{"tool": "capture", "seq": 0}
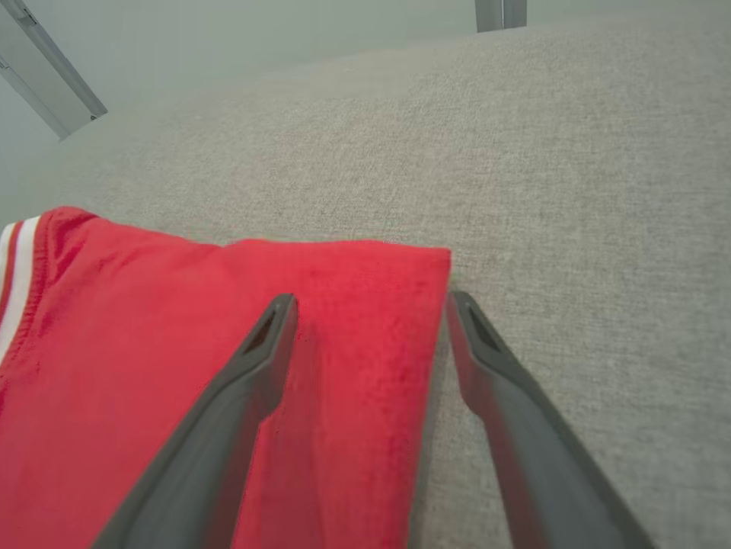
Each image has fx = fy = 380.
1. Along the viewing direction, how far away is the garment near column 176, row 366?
That's 12.7 centimetres.
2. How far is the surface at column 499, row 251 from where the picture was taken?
14.4 centimetres or so.
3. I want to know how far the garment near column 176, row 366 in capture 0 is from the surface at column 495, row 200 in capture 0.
About 13.9 centimetres apart.
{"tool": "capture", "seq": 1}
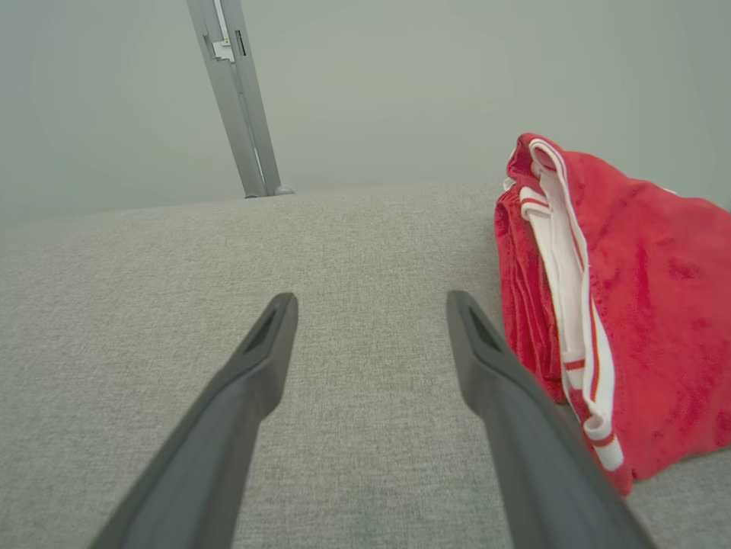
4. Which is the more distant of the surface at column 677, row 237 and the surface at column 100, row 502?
Probably the surface at column 677, row 237.
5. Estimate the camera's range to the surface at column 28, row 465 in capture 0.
I'd say 12.4 centimetres.
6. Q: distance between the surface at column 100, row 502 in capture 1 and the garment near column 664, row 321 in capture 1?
Estimated: 27.5 centimetres.
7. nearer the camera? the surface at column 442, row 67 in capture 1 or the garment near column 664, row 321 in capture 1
Looks like the garment near column 664, row 321 in capture 1.
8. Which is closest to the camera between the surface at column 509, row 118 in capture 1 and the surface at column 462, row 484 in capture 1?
It's the surface at column 462, row 484 in capture 1.
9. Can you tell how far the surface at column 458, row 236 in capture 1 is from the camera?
I'd estimate 30.9 centimetres.
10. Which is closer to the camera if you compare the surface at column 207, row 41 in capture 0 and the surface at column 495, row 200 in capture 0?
The surface at column 495, row 200 in capture 0, I think.
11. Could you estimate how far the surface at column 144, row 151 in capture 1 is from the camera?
That's 66.6 centimetres.
